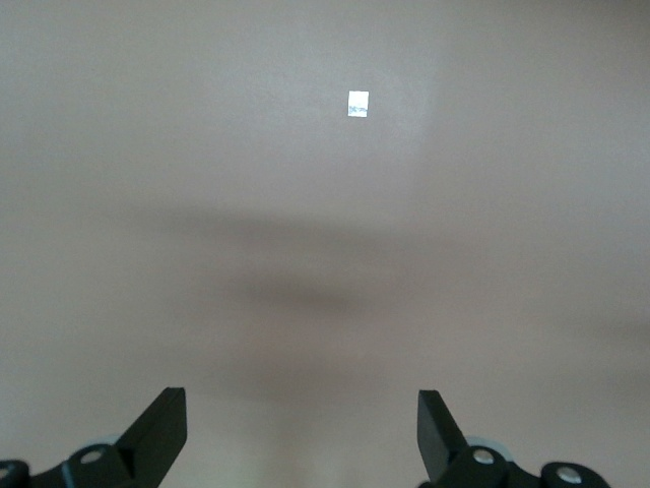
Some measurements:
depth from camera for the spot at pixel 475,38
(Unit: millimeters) 478 mm
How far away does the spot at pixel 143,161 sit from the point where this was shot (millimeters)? 501 mm
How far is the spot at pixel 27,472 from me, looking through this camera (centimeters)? 10 cm
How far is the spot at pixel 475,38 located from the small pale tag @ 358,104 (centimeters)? 16 cm
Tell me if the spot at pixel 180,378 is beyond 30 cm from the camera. yes
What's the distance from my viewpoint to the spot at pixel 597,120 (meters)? 0.51 m
